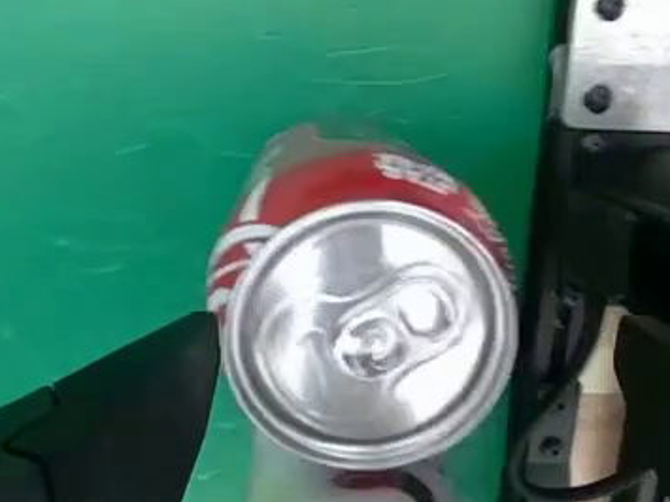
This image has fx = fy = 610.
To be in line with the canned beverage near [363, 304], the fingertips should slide 11 millimeters to the left.
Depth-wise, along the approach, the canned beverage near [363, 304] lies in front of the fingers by 6 millimeters.
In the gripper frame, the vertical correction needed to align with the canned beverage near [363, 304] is 4 millimeters up.
